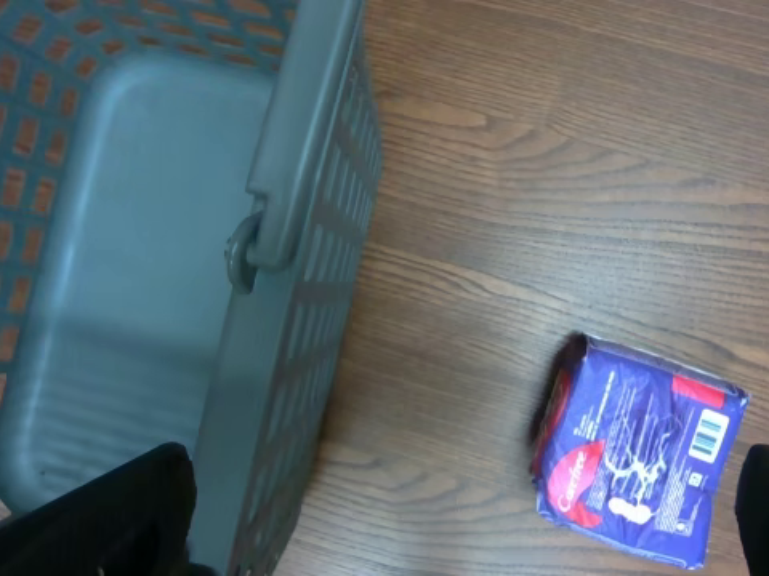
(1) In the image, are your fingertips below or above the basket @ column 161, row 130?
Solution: below
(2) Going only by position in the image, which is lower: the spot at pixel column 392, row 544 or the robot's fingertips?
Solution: the spot at pixel column 392, row 544
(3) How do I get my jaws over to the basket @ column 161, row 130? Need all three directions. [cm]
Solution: left: 24.0 centimetres, up: 0.5 centimetres, forward: 36.0 centimetres
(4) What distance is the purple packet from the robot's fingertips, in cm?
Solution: 28.6 centimetres
